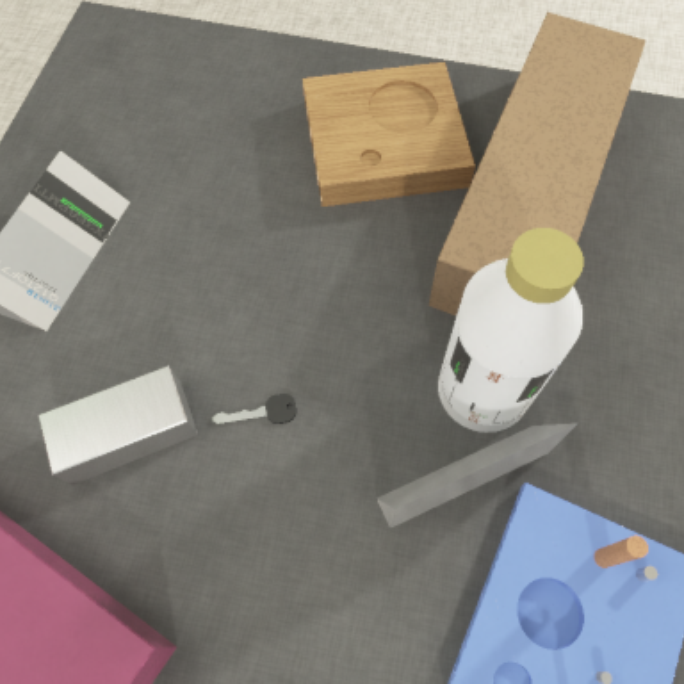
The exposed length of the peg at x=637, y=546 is 4.9 centimetres.
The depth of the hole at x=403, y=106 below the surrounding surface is 0.4 centimetres.
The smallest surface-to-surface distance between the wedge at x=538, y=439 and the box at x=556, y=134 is 5.5 centimetres.
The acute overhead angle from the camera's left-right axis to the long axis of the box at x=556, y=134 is 66 deg.
